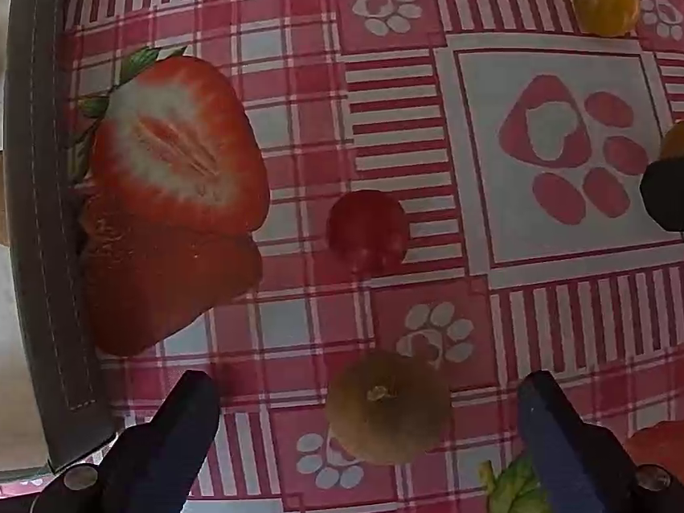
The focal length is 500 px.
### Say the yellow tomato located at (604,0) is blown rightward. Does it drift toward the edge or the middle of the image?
the edge

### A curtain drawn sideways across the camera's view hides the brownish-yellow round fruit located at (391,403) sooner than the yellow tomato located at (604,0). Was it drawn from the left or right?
left

